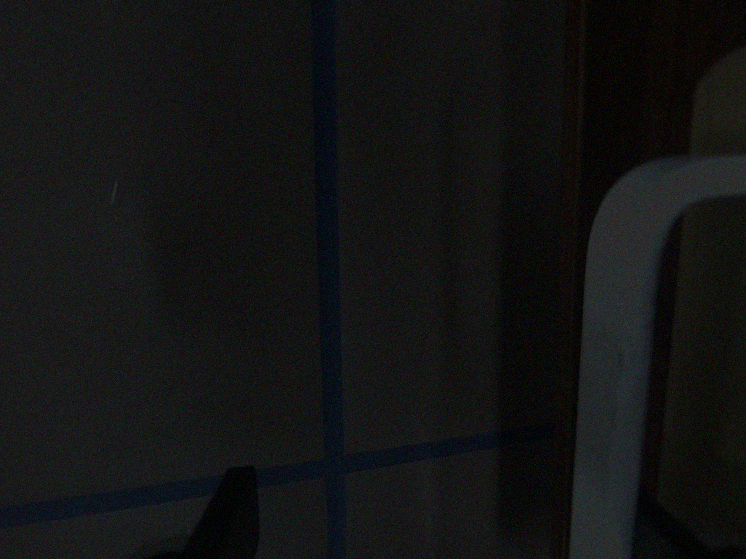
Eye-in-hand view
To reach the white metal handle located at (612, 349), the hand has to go right.
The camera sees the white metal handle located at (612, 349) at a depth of 12.6 cm.
